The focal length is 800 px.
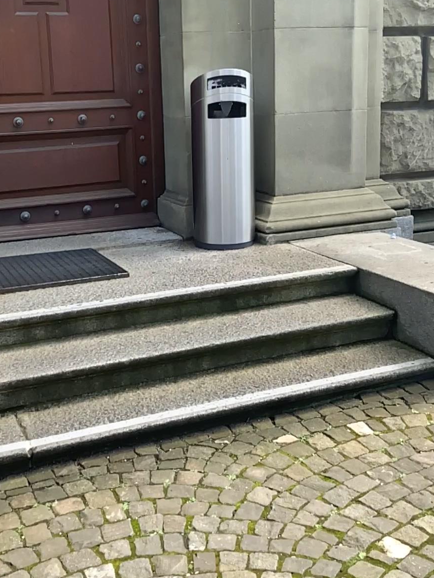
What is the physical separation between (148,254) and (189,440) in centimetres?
148

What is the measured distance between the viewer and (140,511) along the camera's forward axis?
2710mm

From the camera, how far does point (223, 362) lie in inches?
144

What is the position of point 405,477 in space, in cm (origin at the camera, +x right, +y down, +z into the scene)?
(67, 66, 288)

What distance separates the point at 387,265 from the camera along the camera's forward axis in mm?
4136

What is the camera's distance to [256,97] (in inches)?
191

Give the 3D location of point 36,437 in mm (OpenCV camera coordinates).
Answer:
(-678, 554, 3029)

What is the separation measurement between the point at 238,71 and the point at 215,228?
3.21 ft

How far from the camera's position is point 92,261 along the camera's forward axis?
4260 mm

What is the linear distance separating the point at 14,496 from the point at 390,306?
2.17 m

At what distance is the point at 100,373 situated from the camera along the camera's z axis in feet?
11.5

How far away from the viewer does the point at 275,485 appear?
2847 millimetres

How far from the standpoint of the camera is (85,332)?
3.66m

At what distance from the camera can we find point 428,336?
384cm

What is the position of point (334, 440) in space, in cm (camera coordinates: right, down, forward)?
(46, 59, 316)

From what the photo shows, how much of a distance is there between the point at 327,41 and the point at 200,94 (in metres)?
0.90
